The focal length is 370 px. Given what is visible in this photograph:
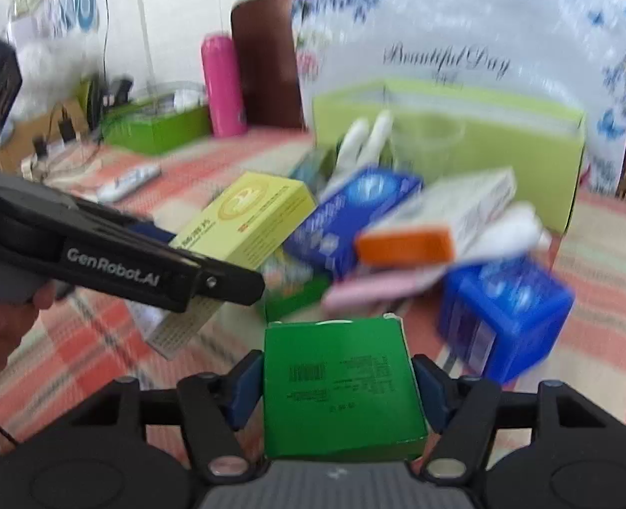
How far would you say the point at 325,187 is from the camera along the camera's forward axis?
1.100 feet

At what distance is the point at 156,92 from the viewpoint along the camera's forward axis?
34.38 inches

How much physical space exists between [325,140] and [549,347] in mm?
306

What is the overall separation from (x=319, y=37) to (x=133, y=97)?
0.73 meters

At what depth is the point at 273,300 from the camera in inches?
9.43

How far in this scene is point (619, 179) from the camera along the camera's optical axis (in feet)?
1.06

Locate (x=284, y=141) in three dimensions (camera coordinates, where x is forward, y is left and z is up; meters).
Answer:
(0.564, 0.047, 0.177)

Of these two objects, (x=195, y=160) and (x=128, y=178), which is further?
(x=195, y=160)

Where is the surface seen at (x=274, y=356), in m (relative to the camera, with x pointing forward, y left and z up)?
(0.127, 0.014, -0.036)

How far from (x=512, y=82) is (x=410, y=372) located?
1.311 ft

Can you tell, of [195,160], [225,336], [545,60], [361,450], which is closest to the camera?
[361,450]

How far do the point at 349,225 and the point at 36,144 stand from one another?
2.779ft

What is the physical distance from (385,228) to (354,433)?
13.6 centimetres

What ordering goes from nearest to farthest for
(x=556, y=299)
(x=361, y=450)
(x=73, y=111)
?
(x=361, y=450) < (x=556, y=299) < (x=73, y=111)

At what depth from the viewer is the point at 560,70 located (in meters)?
0.32

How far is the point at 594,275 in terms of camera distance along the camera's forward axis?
0.770ft

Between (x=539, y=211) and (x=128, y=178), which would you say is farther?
(x=128, y=178)

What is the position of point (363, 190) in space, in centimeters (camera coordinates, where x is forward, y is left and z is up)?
(28.1, -3.8, 4.9)

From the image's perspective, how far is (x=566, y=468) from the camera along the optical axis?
0.147ft

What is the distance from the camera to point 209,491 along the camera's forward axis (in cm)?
5.0

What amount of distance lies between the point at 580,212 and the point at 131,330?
423 millimetres

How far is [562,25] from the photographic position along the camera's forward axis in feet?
0.93

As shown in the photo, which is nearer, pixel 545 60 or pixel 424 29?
pixel 545 60
